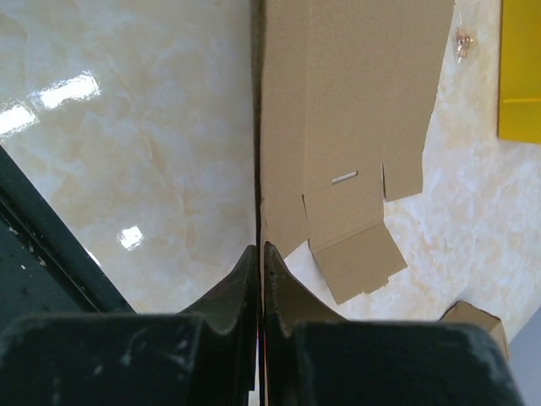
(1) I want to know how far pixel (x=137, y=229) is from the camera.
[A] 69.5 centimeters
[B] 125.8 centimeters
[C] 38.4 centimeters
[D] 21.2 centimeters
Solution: [D]
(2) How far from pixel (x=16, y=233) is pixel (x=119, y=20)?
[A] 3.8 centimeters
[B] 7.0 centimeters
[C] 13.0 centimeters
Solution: [C]
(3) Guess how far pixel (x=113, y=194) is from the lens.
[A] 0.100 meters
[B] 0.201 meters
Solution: [B]
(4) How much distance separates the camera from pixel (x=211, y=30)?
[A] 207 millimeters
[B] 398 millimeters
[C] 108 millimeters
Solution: [A]
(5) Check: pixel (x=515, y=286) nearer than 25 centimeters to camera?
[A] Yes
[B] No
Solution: [B]
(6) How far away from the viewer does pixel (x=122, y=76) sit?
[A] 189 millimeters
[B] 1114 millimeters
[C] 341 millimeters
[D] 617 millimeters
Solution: [A]
